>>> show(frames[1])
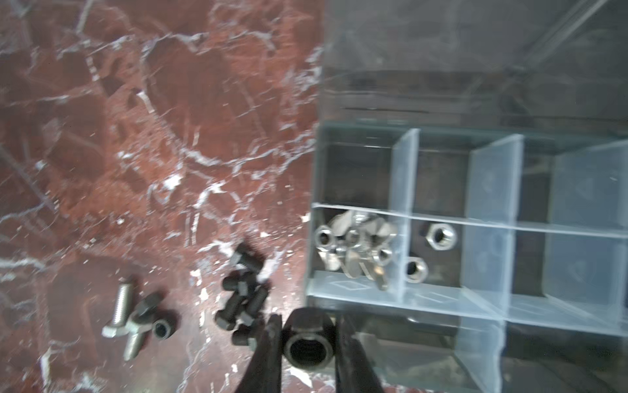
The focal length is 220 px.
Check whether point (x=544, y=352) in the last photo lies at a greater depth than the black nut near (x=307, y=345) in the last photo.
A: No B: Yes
B
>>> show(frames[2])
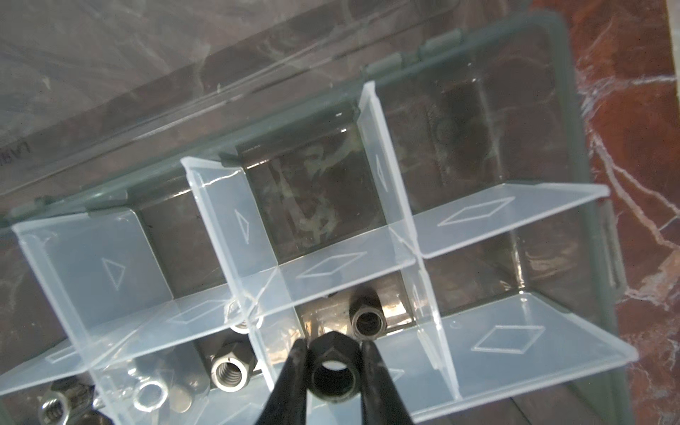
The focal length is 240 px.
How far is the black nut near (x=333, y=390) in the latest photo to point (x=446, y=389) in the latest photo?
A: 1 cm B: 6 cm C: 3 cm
B
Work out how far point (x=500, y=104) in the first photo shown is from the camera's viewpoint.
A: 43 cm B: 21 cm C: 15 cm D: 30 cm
B
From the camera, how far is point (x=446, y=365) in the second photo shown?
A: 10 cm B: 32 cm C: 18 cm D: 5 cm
A
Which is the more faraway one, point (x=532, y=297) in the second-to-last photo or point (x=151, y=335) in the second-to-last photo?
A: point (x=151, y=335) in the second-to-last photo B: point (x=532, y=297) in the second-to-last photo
A
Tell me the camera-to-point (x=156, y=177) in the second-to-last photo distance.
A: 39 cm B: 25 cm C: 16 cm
B
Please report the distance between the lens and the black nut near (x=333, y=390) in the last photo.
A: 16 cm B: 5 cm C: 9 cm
C
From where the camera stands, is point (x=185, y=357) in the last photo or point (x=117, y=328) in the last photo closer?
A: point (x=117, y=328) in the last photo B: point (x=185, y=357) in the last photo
A
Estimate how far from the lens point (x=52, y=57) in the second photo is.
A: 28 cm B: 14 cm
B
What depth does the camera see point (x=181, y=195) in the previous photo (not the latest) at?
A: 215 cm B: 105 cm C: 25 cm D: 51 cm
C
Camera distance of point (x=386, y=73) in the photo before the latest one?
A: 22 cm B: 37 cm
A
